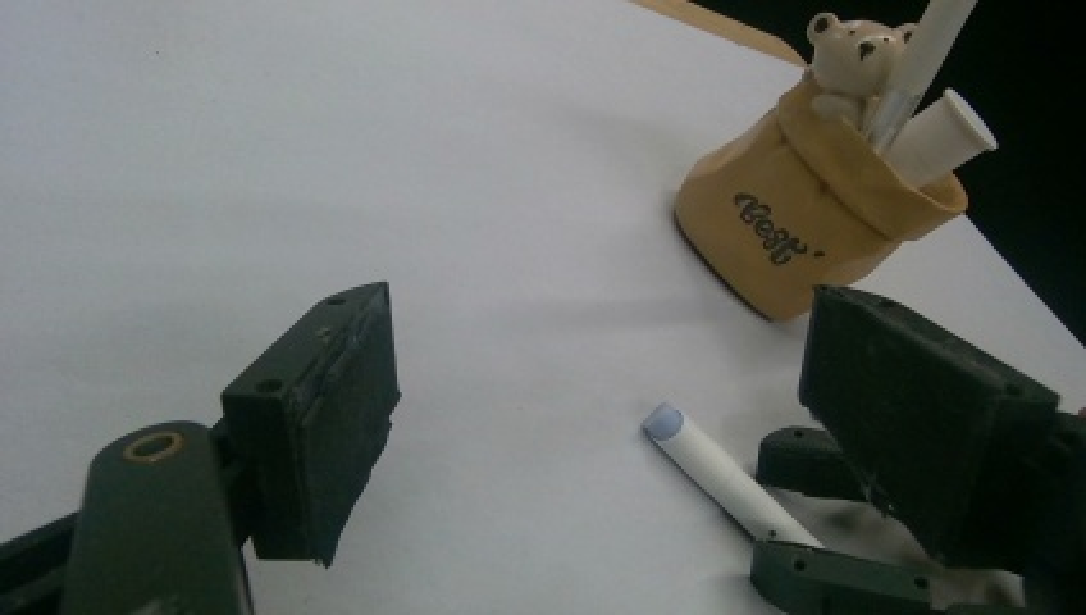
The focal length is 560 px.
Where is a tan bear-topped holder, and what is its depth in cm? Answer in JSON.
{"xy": [797, 211], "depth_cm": 20.7}
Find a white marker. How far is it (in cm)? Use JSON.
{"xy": [703, 459], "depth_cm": 16.5}
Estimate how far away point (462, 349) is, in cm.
15.7
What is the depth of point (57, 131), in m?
0.14
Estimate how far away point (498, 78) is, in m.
0.25
